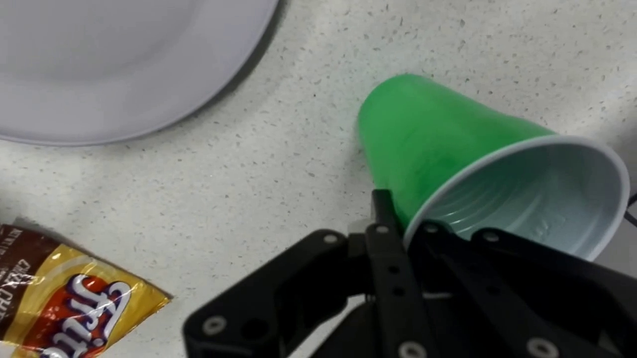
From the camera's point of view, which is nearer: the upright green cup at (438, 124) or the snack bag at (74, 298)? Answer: upright green cup
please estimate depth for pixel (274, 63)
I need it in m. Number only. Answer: 0.214
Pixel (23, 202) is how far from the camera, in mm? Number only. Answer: 247
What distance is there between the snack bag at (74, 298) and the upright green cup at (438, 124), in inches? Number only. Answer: 11.2
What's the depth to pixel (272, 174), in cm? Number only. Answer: 25.3
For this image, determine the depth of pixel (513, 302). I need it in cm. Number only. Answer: 8.3
